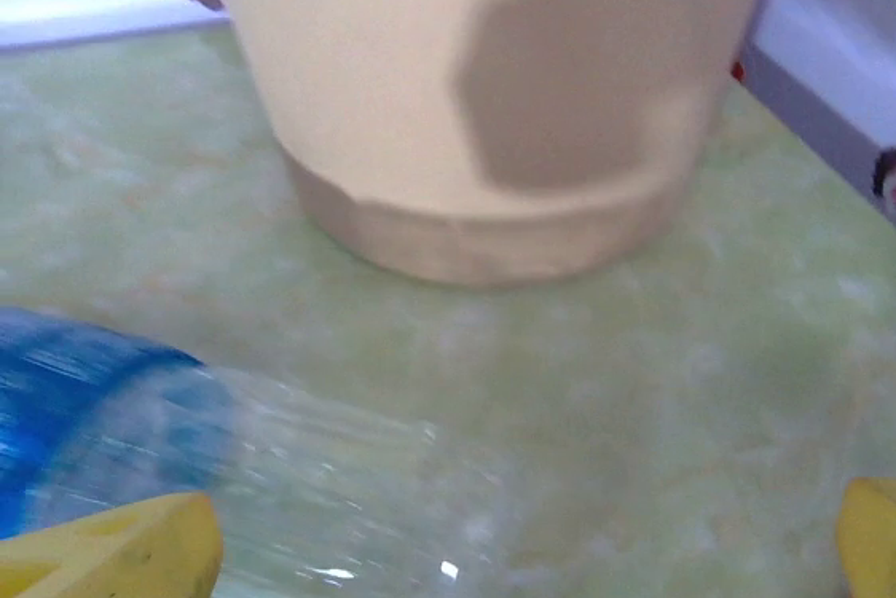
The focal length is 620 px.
Operator: If we only count the gripper's forward direction, how far is the blue label near (67,381) from the fingertips?
Robot: 5.2 cm.
Operator: What lateral correction lines the TCP up with the blue label near (67,381)?
Robot: Left by 10.8 cm.
